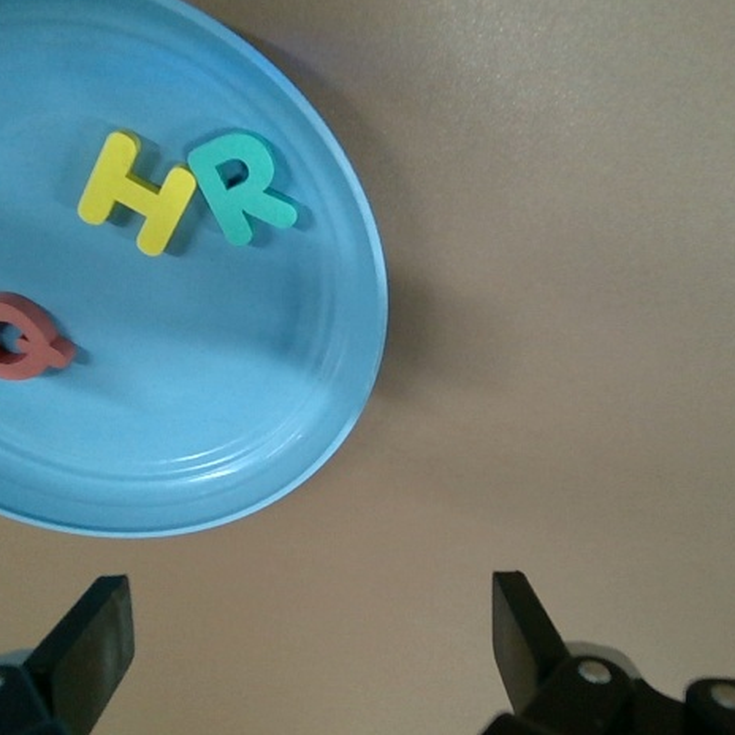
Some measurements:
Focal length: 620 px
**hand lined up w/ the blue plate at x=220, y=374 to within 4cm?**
Nope

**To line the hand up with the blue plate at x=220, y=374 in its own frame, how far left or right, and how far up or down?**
3.9cm left, 4.5cm up

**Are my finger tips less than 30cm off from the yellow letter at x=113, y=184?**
Yep

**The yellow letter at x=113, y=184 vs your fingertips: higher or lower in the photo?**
Higher

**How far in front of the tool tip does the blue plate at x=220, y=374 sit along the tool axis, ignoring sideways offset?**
7.6cm

